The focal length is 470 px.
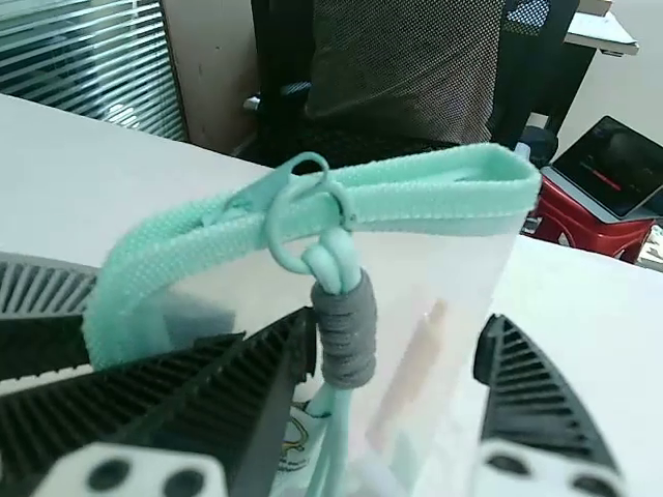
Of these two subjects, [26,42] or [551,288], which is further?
[26,42]

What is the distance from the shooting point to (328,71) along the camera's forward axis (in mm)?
811

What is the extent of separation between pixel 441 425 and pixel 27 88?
3.081ft

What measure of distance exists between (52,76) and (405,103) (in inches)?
26.52

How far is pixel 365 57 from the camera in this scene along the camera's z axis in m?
0.772

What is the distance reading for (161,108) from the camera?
1179 mm

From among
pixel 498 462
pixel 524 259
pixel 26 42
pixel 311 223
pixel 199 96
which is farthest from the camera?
pixel 199 96

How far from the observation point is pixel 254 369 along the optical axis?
0.105m

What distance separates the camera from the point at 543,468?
2.86 inches

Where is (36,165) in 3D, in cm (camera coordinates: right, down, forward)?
(-29.5, -8.1, 45.1)

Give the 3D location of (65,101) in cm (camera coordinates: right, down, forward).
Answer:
(-55.5, -29.5, 94.0)

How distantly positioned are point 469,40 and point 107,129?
1.748 feet

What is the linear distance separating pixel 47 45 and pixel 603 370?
1.015 metres

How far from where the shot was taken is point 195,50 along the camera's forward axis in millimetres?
1197

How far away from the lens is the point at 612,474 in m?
0.073

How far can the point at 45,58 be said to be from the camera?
0.868m

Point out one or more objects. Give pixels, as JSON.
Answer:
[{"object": "grey-wrapped pull cord", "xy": [339, 326]}]

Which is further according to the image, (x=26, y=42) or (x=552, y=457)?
(x=26, y=42)
